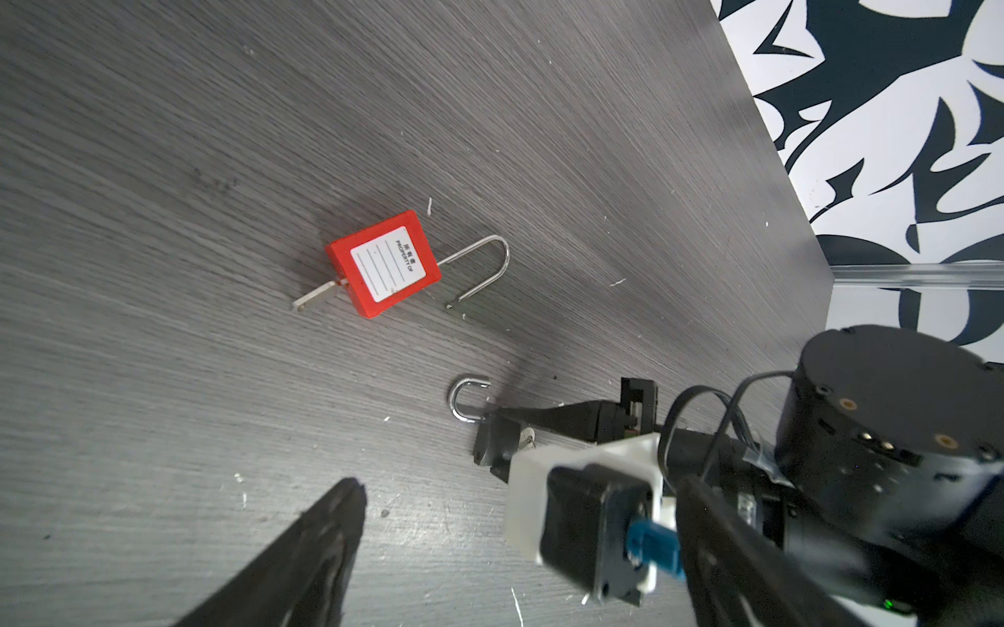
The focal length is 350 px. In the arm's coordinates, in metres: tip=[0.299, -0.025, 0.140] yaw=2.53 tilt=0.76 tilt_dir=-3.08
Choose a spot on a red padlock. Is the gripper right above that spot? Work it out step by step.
Red padlock: at (382, 263)
Spot straight below the gripper: (374, 392)
Offset right in the image ≈ -0.002 m
Offset up in the image ≈ 0.067 m
Image right, in the arm's axes = (cos(yaw), sin(yaw)) = (cos(2.53), sin(2.53)) = (-0.819, 0.574)
Image up, in the arm's axes = (-sin(yaw), cos(yaw)) = (-0.574, -0.819)
Move = offset right * image right + offset up * image up = -0.002 * (-0.819, 0.574) + 0.067 * (-0.574, -0.819) = (-0.037, -0.056) m
Target = tip + move = (0.299, -0.025) + (-0.037, -0.056) = (0.262, -0.081) m
Length of the move = sqrt((-0.037)^2 + (-0.056)^2) = 0.067 m
Lined up (within 0.02 m)? 0.067 >= 0.02, so no
